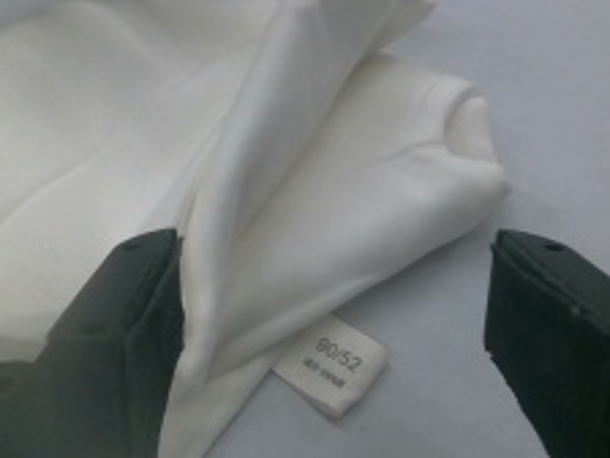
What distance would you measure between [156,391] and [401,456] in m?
0.079

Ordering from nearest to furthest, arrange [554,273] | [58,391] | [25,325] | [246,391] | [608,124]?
[58,391]
[554,273]
[25,325]
[246,391]
[608,124]

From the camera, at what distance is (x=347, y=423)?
5.65 inches

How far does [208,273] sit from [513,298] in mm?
54

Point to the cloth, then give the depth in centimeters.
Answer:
(306,72), 15.3 centimeters

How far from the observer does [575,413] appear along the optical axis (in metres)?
0.078

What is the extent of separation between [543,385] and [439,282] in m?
0.080

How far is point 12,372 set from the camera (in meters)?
0.064

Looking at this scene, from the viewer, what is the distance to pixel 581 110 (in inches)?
7.95

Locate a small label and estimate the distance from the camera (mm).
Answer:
[330,363], 151 mm

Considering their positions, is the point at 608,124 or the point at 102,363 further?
the point at 608,124

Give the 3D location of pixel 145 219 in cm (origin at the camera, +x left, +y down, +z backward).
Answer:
(3.9, -0.2, -14.2)

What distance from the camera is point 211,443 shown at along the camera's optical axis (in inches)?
5.67

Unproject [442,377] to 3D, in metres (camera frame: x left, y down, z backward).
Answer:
(-0.034, 0.037, -0.148)

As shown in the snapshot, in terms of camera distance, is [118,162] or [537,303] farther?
[118,162]

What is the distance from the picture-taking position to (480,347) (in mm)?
152

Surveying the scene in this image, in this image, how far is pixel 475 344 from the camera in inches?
6.01

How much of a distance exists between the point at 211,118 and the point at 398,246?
0.206 ft

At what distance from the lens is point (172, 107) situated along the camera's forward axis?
0.168 metres
